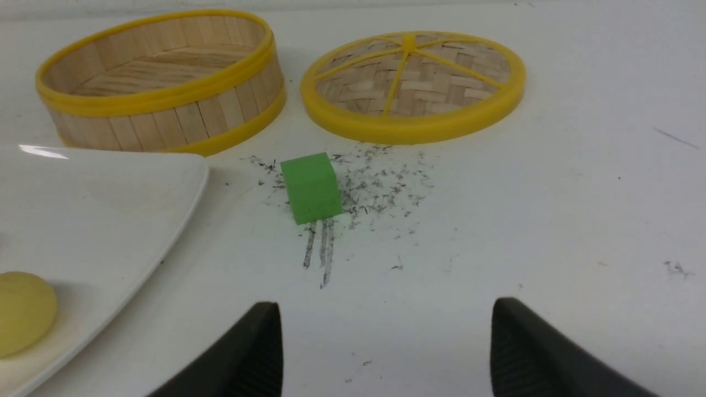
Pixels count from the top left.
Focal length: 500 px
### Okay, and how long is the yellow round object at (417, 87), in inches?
8.3

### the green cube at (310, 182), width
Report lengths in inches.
1.4

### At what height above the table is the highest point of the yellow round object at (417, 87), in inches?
1.6

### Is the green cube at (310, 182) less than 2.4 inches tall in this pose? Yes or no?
yes

